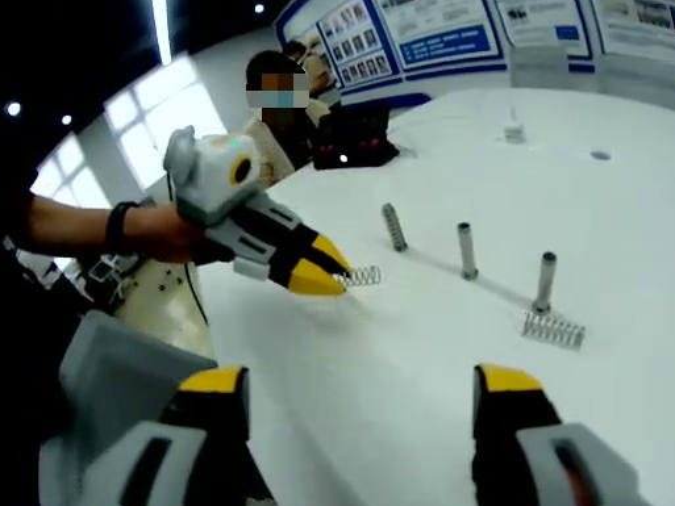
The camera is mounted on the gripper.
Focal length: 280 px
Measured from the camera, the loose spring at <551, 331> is 15.7 centimetres away.
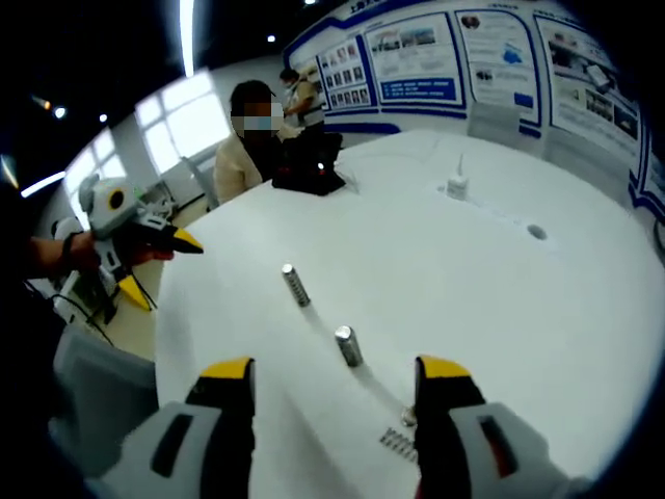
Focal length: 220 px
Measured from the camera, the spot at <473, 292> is 20.8 centimetres away.
